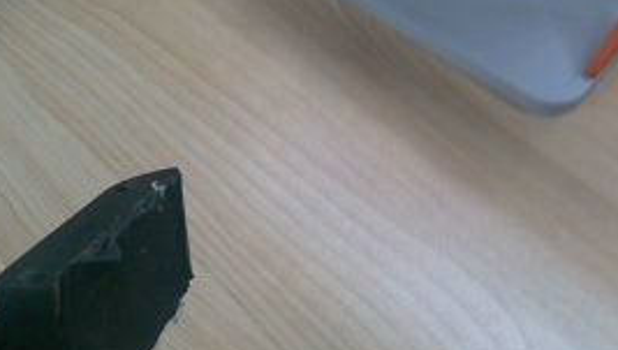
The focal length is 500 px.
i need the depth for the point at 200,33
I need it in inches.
13.2 in
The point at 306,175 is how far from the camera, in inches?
10.5 in
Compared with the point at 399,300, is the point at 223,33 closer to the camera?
No
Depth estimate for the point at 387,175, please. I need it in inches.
10.2 in
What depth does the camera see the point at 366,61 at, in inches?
11.8 in
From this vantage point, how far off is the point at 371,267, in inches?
9.3 in
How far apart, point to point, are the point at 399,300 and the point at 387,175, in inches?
2.6 in
